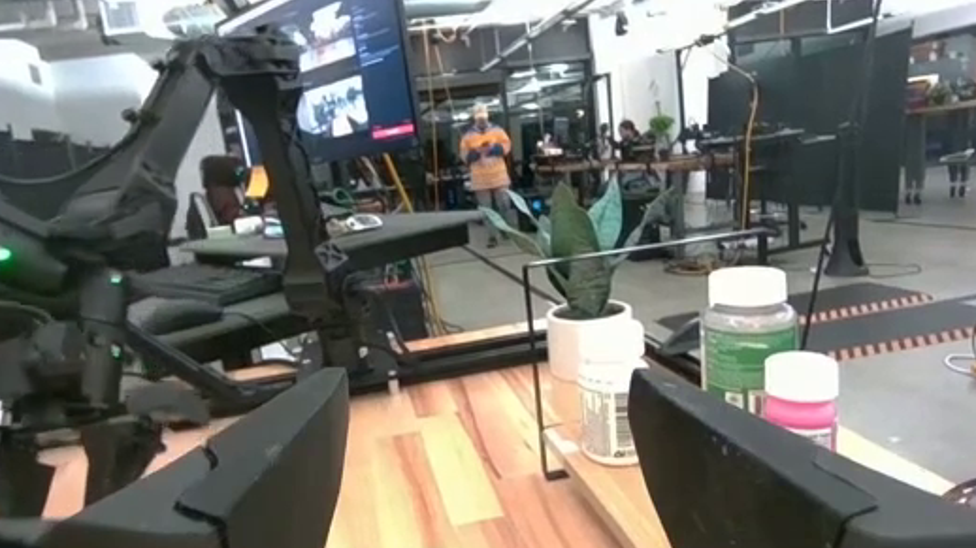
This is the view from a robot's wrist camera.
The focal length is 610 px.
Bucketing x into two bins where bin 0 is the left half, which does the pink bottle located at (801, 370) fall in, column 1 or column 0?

Column 1

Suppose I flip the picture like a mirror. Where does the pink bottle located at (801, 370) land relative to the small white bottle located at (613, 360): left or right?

Left

